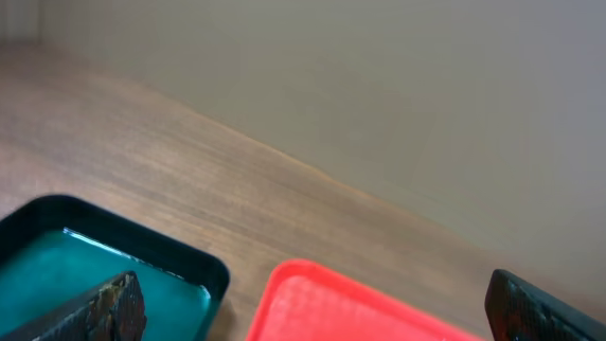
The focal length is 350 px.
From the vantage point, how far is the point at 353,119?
0.58 m

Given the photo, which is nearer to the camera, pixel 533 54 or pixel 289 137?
pixel 533 54

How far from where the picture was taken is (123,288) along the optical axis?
8.8 cm

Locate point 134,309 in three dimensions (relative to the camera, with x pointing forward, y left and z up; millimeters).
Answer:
(93, 45, -37)

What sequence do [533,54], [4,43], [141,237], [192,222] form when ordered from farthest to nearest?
[4,43], [533,54], [192,222], [141,237]

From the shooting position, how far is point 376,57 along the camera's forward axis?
532 mm

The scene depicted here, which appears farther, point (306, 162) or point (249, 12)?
point (306, 162)

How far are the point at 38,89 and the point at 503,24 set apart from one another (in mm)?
675

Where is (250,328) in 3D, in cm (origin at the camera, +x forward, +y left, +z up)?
(31.7, 4.8, -14.5)

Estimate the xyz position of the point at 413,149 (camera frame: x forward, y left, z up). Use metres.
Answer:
(0.590, -0.193, 0.036)

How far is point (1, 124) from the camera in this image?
0.42 metres

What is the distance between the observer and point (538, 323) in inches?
2.85

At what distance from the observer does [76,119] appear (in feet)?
1.59

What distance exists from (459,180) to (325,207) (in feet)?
0.82

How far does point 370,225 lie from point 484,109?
0.858 feet

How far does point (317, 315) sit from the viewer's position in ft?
1.23

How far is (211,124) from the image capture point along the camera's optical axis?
619 mm

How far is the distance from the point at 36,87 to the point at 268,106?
0.34 m

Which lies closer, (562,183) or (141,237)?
(141,237)

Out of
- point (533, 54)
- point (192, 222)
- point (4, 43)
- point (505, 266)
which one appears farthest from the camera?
point (505, 266)

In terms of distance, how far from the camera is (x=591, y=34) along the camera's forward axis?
46.3 cm

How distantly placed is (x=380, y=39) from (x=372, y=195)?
27.8 centimetres

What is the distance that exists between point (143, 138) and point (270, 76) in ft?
0.72
